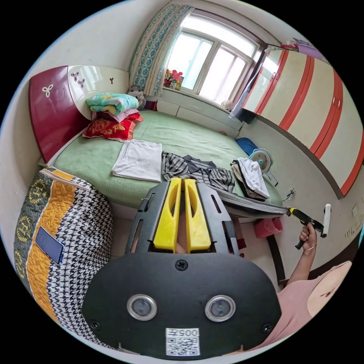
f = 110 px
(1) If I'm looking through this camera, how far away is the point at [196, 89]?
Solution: Close to 1582 mm.
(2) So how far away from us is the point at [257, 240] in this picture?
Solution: Estimated at 1155 mm.
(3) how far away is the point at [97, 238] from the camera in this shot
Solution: It's roughly 446 mm from the lens.
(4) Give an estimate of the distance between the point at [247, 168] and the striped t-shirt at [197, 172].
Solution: Best guess: 470 mm.
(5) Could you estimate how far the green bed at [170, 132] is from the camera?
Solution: Looks like 1143 mm.
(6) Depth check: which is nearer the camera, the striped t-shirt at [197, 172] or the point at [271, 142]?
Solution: That would be the striped t-shirt at [197, 172].
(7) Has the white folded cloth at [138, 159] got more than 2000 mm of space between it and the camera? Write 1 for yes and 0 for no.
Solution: 0
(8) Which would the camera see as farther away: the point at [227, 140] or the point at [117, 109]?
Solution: the point at [227, 140]
